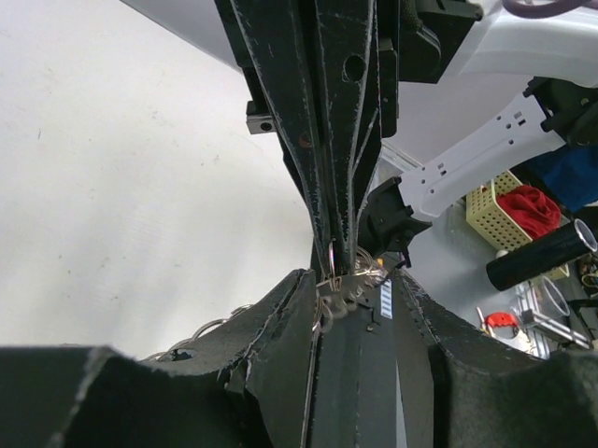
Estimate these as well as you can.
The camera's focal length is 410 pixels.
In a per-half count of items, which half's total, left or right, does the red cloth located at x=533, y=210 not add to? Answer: left
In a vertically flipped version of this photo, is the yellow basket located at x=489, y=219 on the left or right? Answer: right
